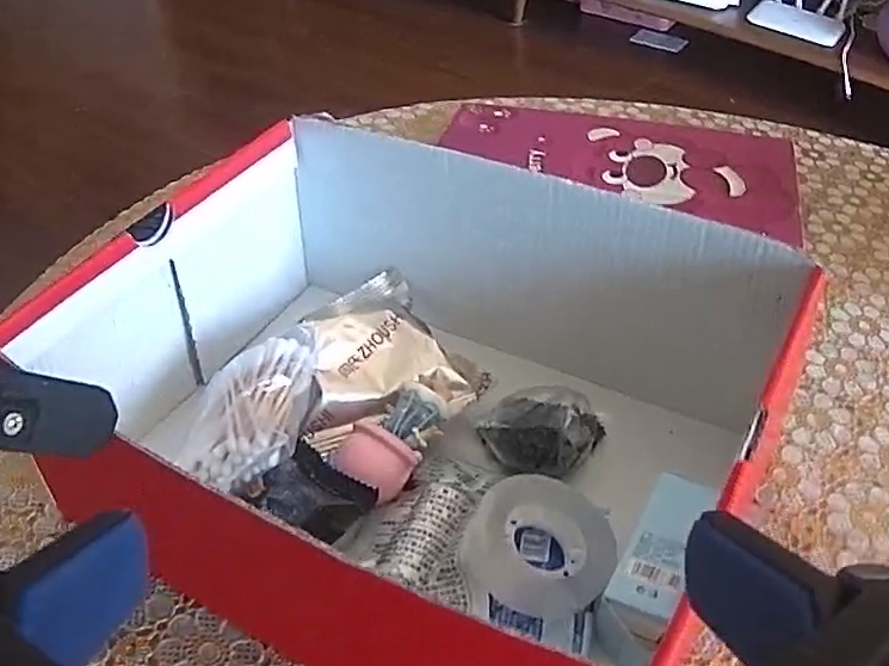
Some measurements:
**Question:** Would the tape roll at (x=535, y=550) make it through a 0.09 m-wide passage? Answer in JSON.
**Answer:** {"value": true}

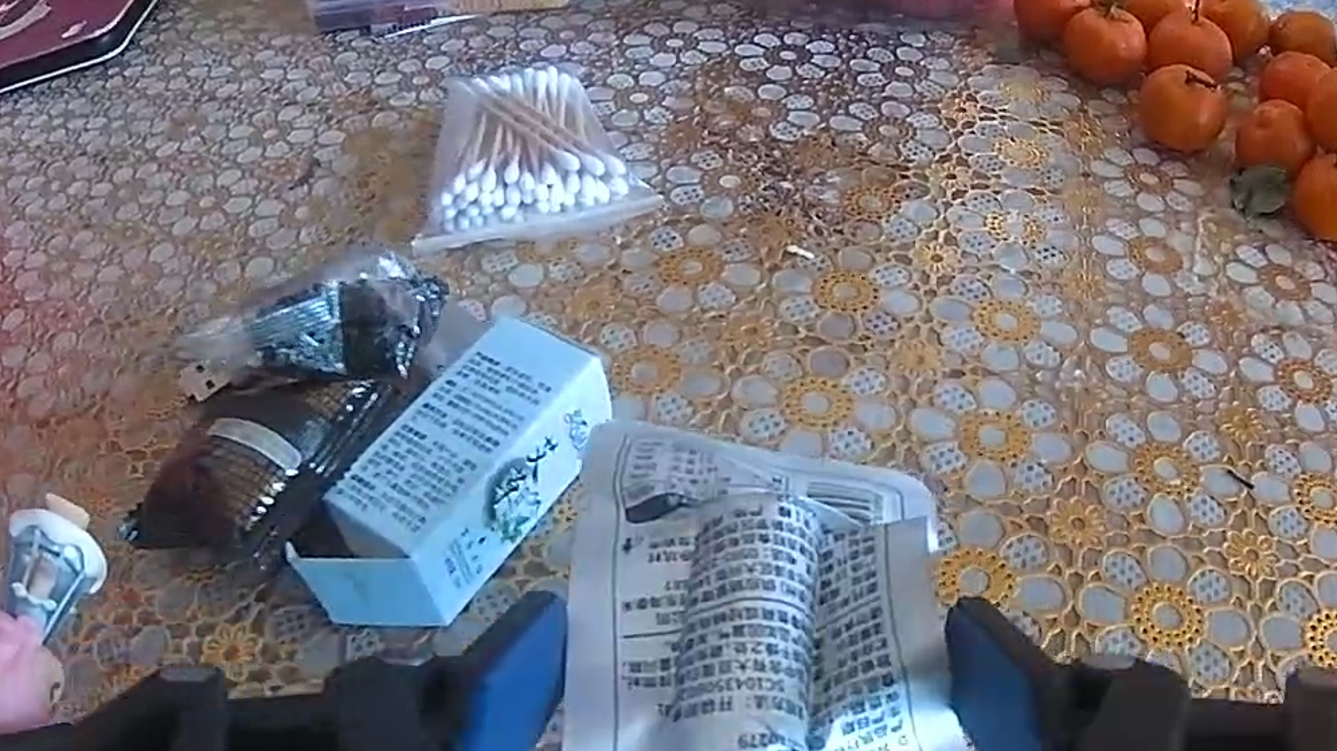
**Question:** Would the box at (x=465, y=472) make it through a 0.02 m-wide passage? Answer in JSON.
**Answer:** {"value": false}

